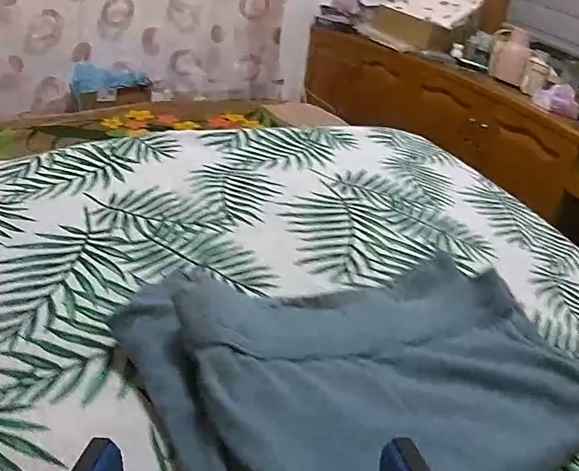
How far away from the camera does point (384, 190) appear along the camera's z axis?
42.9cm

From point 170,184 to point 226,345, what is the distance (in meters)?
0.213

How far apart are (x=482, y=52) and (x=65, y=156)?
77.79 inches

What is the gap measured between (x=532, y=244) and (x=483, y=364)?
230 mm

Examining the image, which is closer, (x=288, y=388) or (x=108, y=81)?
(x=288, y=388)

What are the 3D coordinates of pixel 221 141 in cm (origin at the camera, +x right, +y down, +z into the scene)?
(-6.6, -9.6, 46.2)

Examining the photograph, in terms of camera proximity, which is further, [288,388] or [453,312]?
[453,312]

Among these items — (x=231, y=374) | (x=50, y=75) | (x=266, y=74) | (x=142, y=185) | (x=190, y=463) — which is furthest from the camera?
(x=266, y=74)

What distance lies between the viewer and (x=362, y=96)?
6.847 ft

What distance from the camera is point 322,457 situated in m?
0.162

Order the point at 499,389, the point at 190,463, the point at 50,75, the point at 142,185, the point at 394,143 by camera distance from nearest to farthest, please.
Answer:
the point at 190,463
the point at 499,389
the point at 142,185
the point at 394,143
the point at 50,75

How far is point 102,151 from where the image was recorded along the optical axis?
0.417 m

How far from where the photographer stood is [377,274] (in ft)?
1.006

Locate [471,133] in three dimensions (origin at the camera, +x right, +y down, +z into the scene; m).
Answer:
(0.677, -0.403, 1.634)

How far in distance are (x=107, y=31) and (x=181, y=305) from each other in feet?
6.674

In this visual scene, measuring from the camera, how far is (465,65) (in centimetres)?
183.5

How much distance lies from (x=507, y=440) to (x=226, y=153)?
0.348 metres

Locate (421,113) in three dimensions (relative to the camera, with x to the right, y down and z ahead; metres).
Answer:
(0.536, -0.514, 1.822)

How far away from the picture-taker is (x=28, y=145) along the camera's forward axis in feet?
3.593

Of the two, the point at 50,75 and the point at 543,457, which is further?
the point at 50,75

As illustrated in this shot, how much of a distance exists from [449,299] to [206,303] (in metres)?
0.146

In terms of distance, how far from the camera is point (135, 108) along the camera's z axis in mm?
1428

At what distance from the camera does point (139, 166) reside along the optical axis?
0.398 metres
